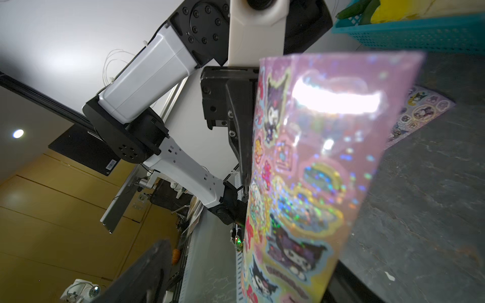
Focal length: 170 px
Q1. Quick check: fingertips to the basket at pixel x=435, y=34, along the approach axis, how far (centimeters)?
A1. about 25.1 centimetres

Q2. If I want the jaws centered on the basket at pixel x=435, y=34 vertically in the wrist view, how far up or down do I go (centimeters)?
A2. up 12.2 centimetres

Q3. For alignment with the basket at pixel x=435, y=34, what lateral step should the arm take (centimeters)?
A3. right 30.5 centimetres

